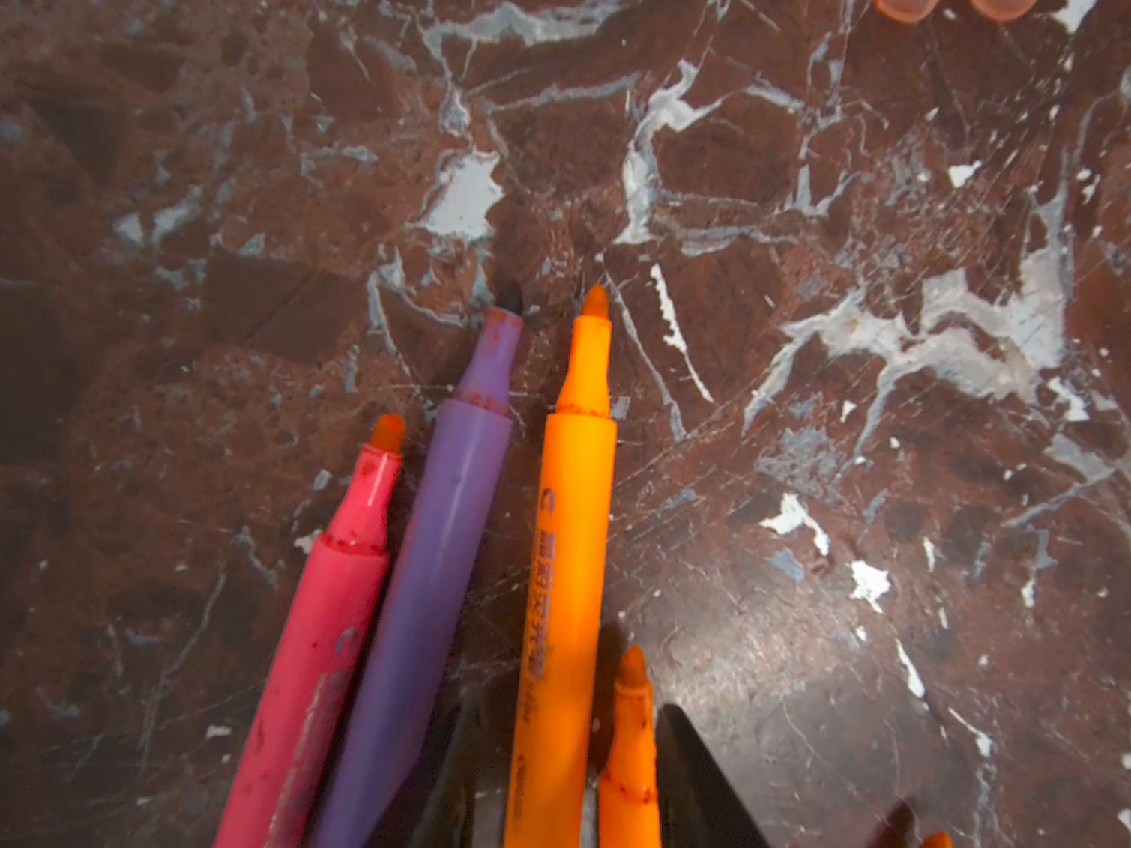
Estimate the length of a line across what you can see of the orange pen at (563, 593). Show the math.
Actual size ≈ 1.4 cm
Endpoints: (530, 590), (601, 597)
Size in pixels = √((601 - 530)² + (597 - 590)²) = 71 px
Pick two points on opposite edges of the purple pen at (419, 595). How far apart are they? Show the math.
Actual size ≈ 1.5 cm
Endpoints: (389, 586), (460, 608)
Size in pixels = √((460 - 389)² + (608 - 586)²) = 74 px
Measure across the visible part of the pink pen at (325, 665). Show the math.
Actual size ≈ 1.5 cm
Endpoints: (277, 650), (352, 674)
Size in pixels = √((352 - 277)² + (674 - 650)²) = 79 px
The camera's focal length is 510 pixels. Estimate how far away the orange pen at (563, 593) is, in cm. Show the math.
Distance from the camera = focal length · actual size / size in pixels = 510 · 1.4 / 71 = 10.1 cm
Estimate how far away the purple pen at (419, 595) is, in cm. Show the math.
Distance from the camera = focal length · actual size / size in pixels = 510 · 1.5 / 74 = 10.3 cm
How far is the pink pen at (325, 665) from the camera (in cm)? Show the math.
Distance from the camera = focal length · actual size / size in pixels = 510 · 1.5 / 79 = 9.7 cm
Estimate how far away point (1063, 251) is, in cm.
12.4
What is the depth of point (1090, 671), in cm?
12.3
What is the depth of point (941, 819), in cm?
12.0
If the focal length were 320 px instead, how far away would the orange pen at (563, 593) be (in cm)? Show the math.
Distance from the camera = focal length · actual size / size in pixels = 320 · 1.4 / 71 = 6.3 cm
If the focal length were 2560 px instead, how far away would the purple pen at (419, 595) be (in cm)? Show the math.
Distance from the camera = focal length · actual size / size in pixels = 2560 · 1.5 / 74 = 51.9 cm
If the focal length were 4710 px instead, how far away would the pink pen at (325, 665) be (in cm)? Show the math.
Distance from the camera = focal length · actual size / size in pixels = 4710 · 1.5 / 79 = 89.4 cm
